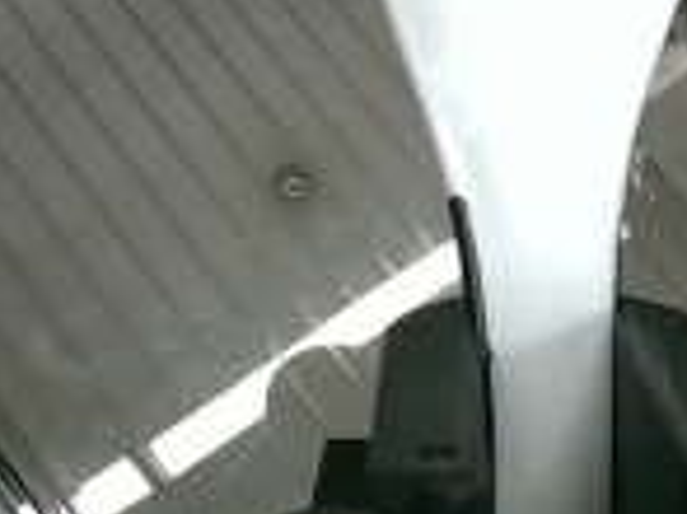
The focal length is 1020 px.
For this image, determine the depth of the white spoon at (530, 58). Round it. The white spoon at (530, 58) sits about 9 cm away.
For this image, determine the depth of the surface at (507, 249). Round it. The surface at (507, 249) sits about 9 cm away.
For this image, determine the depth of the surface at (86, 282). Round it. The surface at (86, 282) sits about 21 cm away.
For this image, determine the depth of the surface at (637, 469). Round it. The surface at (637, 469) sits about 8 cm away.
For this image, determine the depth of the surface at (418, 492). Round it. The surface at (418, 492) sits about 7 cm away.
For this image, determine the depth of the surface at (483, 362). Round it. The surface at (483, 362) sits about 9 cm away.
